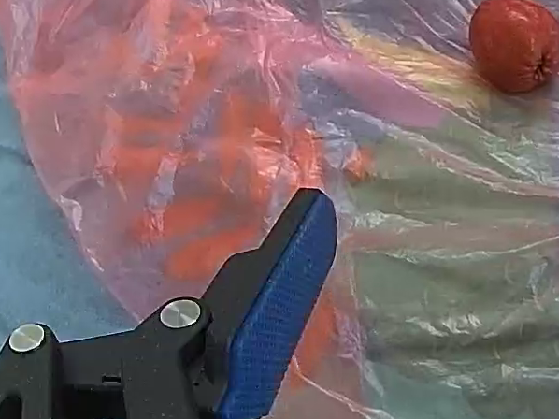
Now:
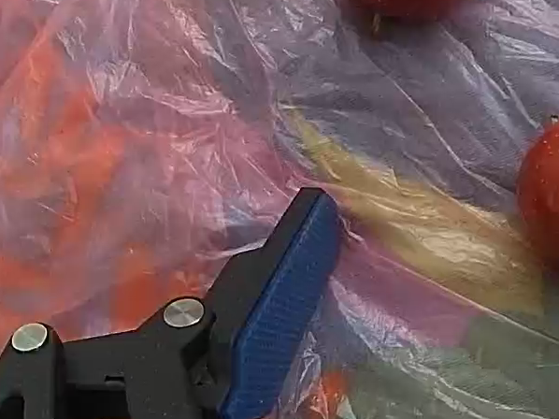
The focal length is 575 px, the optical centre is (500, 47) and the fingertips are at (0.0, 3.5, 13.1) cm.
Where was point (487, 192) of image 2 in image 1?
[453, 49]
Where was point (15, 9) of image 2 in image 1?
out of view
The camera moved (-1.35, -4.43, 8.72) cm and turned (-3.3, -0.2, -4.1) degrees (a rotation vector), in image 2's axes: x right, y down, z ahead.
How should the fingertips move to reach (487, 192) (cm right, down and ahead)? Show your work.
In image 1: (453, 49)
Lens distortion: small
With the camera's turn undone = (453, 49) rotated by (3.3, 0.2, 4.1) degrees = (456, 13)
Shift in y = 13 - 192 = -179 px
Pixels from centre = 13 - 47 = -34 px
Depth = (focal length * move down - pixels from centre * move ahead) / shift = (575 * (-4.43) - (-34) * 8.72) / (-179) = (-2547.25 - (-296.48)) / (-179) = -2250.77 / (-179) = 12.6 cm
Right of the camera = (x - centre x) * depth / focal length = (487 - 500) * 12.6 / 575 = -0.3 cm
Down from the camera = (y - centre y) * depth / focal length = (192 - 47) * 12.6 / 575 = 3.2 cm
From the fingertips = (right, down, depth) - fingertips = (-0.3, 3.2, 12.6) - (0.0, 3.5, 13.1) = (-0.3, -0.3, -0.5) cm
Between the fingers? yes
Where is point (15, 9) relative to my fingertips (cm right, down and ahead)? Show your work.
In image 1: out of view, so can't triangulate
Estimated depth ≈ 11.9 cm
Right of the camera ≈ -13.7 cm
Down from the camera ≈ -1.1 cm
From the fingertips = (right, down, depth) - fingertips = (-13.7, -1.1, 11.9) - (0.0, 3.5, 13.1) = (-13.7, -4.6, -1.2) cm
Between the fingers? no
